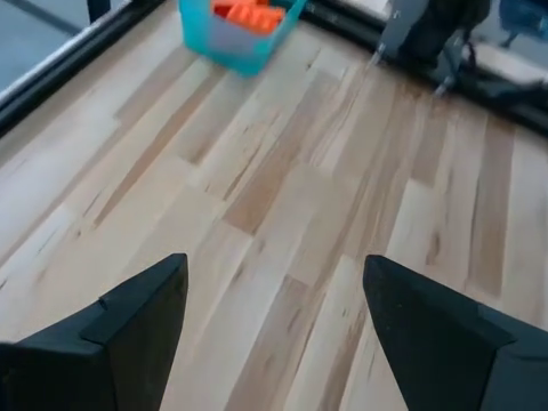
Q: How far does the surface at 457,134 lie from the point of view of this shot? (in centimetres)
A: It's 53 cm away.
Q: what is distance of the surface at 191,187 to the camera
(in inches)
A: About 15 in.
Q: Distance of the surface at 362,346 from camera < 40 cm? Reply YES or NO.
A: YES.
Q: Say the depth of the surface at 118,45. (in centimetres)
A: Approximately 46 cm.
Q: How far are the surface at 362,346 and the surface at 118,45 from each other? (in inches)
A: Estimated: 18 in.
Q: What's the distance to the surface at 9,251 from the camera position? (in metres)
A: 0.30 m or so.
